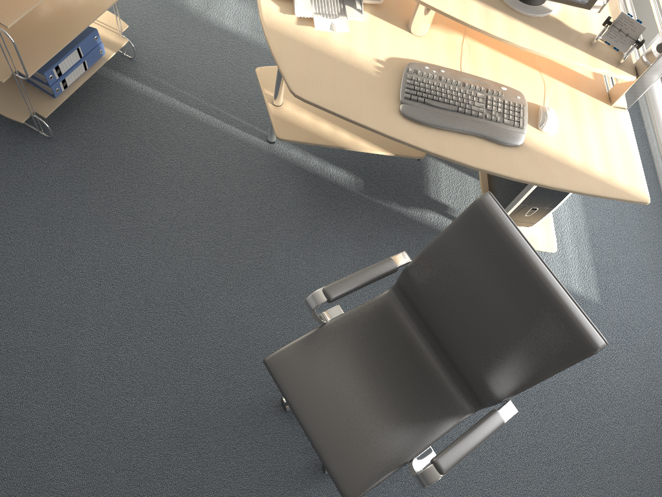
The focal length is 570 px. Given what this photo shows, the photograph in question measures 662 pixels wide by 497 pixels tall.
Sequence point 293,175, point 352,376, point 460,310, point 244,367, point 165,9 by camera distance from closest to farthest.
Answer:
point 460,310, point 352,376, point 244,367, point 293,175, point 165,9

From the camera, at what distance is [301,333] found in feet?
7.72

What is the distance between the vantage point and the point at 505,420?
1.62 meters

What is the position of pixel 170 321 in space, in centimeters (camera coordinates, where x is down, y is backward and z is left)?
(29, -227, 64)

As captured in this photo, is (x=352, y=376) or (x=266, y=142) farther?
(x=266, y=142)

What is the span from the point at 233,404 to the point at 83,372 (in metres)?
0.57

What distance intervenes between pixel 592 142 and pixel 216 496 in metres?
1.87

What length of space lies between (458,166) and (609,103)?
0.81 meters

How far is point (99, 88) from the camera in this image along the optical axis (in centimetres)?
267

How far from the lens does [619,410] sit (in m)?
2.47

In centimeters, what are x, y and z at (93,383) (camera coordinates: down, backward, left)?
(50, -213, 88)

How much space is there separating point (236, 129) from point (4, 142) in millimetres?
995

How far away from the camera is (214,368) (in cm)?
223

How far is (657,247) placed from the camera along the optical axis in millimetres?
2886

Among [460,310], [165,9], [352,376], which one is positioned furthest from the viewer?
[165,9]

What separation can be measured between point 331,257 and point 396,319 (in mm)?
672

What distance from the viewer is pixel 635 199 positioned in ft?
6.64

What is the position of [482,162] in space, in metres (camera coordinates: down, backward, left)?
(-0.30, -1.97, -0.52)

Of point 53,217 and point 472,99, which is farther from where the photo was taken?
point 53,217

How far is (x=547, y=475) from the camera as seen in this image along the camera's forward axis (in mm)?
2296

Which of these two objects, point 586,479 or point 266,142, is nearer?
point 586,479

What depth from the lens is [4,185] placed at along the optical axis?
2.38 m

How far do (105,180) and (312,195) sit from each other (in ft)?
2.97
